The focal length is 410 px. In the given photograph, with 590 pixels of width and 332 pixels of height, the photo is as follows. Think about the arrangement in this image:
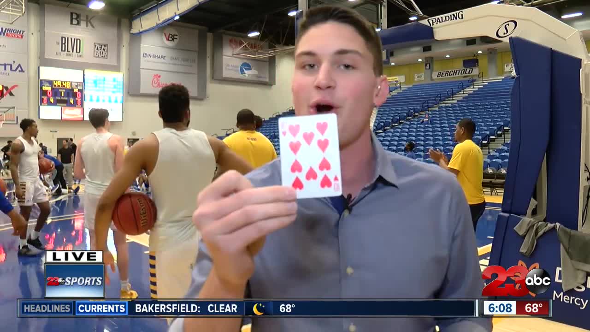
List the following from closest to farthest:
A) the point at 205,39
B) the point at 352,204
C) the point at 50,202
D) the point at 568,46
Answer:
1. the point at 352,204
2. the point at 568,46
3. the point at 50,202
4. the point at 205,39

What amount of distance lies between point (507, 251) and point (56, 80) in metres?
16.1

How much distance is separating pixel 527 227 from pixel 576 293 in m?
0.60

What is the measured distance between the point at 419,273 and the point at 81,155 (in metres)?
4.05

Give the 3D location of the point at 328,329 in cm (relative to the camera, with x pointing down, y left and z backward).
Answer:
(41, -9, -104)

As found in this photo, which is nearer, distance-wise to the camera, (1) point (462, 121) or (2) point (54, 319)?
(2) point (54, 319)

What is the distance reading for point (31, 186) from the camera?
5.43 metres

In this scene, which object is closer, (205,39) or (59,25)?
(59,25)

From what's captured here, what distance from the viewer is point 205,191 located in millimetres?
796

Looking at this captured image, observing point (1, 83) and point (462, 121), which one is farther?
point (1, 83)

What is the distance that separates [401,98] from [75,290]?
20.6m

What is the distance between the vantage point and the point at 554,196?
358 centimetres

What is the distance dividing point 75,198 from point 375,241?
10.8 m

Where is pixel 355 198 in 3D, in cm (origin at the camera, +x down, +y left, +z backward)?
(9, -17, -114)

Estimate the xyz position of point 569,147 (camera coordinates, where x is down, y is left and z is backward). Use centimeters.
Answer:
(-16, -231, -347)

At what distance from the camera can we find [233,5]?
54.6ft

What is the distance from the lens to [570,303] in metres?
3.29

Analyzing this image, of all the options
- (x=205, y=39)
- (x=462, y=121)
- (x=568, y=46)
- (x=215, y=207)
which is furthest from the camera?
(x=205, y=39)

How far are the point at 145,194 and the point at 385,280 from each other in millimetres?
2036

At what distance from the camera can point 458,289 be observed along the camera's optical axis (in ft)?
3.75

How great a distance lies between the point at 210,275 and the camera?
2.91ft

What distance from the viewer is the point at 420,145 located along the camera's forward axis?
40.4ft

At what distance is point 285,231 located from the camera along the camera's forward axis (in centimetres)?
106
